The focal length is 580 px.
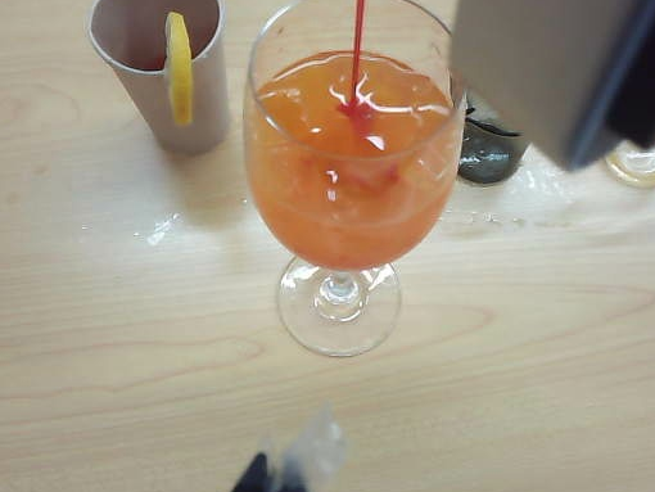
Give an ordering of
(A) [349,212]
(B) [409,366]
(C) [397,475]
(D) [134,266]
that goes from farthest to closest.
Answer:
(D) [134,266]
(B) [409,366]
(C) [397,475]
(A) [349,212]

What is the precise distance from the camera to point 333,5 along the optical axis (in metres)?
0.190

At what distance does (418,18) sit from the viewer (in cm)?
18.9

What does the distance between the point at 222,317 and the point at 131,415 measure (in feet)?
0.235

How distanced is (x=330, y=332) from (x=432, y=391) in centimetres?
6.6

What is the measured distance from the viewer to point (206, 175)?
0.383m

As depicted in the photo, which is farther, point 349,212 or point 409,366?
point 409,366

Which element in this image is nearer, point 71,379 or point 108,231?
point 71,379

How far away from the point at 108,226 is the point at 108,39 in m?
0.112

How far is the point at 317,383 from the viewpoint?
0.329m

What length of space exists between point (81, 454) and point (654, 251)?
13.97 inches

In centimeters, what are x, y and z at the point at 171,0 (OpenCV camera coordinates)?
(-9.2, -14.5, 34.5)

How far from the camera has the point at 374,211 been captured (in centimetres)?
18.1

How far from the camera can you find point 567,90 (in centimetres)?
6.1

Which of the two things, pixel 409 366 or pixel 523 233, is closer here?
pixel 409 366

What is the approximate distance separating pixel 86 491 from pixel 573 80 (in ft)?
1.058

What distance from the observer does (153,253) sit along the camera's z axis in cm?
36.0

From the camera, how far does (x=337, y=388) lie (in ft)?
1.075

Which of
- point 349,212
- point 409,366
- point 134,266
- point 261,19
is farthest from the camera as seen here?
point 261,19

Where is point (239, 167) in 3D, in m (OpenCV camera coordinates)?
(-0.058, -0.052, 0.386)

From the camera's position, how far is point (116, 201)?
0.374 meters

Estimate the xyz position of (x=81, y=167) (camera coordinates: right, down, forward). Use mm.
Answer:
(-161, -51, 384)
